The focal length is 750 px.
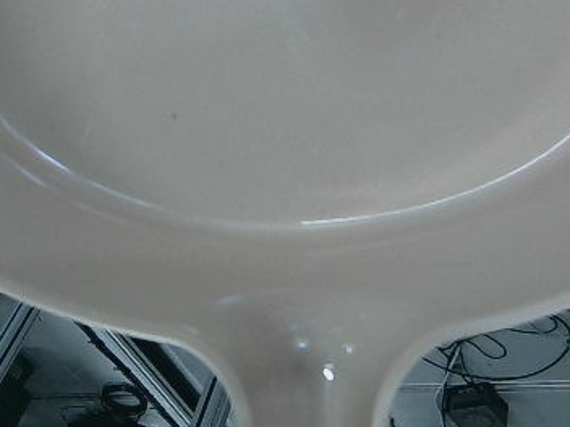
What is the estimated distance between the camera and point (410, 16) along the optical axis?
19.2 centimetres

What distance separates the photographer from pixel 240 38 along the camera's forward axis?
0.195 metres

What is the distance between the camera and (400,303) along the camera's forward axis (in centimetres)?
15.4

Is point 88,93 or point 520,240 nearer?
point 520,240

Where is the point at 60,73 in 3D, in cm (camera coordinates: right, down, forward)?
(-5.8, -3.6, 19.6)

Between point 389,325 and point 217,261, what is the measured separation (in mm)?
48

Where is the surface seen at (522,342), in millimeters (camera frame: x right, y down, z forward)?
(530, 289, 1676)

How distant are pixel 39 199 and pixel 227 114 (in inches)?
2.07

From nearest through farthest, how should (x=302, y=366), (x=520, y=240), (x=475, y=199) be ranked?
1. (x=302, y=366)
2. (x=520, y=240)
3. (x=475, y=199)

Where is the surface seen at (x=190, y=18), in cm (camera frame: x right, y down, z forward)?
(-2.4, -4.9, 19.4)

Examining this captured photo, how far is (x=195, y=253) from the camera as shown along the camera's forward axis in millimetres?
179

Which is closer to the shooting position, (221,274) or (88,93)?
(221,274)

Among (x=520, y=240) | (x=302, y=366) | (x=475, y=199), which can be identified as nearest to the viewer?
(x=302, y=366)

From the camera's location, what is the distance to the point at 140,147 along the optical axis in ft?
0.652

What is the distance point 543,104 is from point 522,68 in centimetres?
1.0

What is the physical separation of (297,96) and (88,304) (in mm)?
81

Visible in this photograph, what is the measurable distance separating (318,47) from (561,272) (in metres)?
0.084

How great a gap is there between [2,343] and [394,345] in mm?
1737

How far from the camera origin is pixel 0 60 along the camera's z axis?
0.631ft

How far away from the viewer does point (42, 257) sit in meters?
0.161

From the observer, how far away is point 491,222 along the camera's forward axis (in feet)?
0.586

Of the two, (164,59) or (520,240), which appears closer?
(520,240)

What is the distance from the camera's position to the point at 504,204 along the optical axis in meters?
0.183
